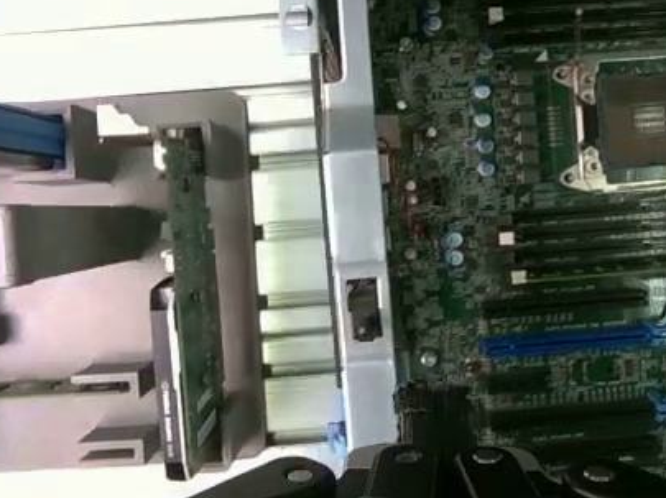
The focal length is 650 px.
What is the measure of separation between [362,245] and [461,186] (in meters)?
0.157

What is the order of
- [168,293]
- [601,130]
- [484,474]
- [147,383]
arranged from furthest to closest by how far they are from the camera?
[147,383] → [601,130] → [168,293] → [484,474]

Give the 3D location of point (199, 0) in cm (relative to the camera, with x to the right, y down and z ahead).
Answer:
(-7.4, -13.9, 36.4)

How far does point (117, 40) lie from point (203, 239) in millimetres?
133

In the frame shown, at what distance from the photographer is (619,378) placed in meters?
0.343

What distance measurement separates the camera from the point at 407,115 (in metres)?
0.341

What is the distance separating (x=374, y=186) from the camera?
0.198 meters

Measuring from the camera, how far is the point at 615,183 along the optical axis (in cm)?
33.4

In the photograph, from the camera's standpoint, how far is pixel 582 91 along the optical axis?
331 mm

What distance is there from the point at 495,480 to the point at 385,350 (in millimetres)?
103

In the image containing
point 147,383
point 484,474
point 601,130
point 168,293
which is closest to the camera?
point 484,474

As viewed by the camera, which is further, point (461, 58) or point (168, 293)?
point (461, 58)

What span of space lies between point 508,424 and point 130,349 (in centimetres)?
21.4

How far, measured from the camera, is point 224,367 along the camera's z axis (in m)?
0.373

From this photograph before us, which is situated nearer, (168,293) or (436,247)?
(168,293)

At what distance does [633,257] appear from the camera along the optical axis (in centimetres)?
33.6

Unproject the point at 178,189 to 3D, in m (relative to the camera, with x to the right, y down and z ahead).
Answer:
(-0.069, -0.027, 0.298)

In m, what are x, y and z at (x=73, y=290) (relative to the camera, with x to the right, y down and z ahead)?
(-0.144, 0.023, 0.378)

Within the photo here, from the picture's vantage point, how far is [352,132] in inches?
8.03

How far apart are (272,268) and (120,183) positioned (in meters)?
0.096

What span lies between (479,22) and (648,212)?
137 millimetres

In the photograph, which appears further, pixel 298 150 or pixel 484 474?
pixel 298 150

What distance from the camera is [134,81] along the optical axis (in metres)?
0.371
